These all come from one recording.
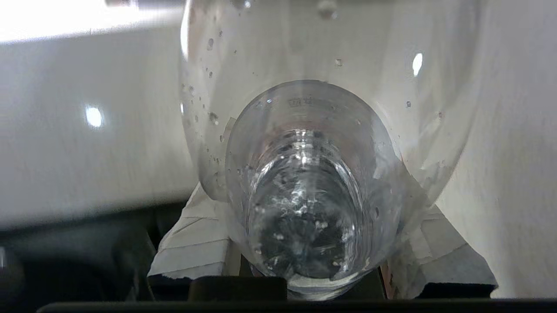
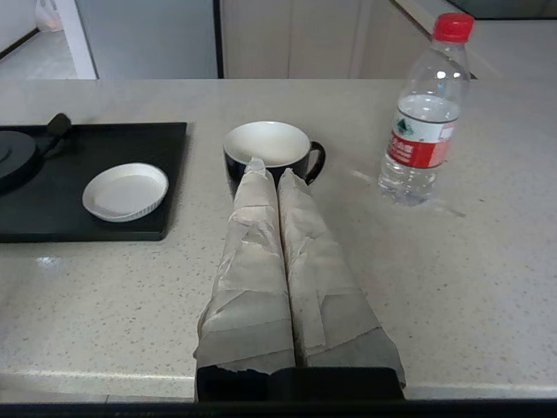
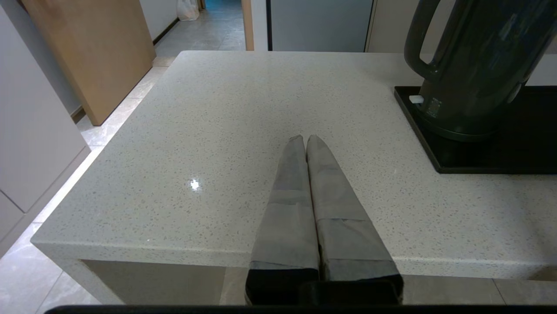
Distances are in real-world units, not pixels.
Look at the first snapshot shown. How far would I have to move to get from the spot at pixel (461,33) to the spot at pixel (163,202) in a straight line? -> Estimated: 33.4 cm.
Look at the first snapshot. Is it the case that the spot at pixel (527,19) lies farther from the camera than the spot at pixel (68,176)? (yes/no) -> yes
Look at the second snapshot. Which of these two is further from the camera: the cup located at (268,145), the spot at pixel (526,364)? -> The more distant is the cup located at (268,145).
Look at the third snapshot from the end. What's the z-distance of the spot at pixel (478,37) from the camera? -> The spot at pixel (478,37) sits about 28.8 cm away.
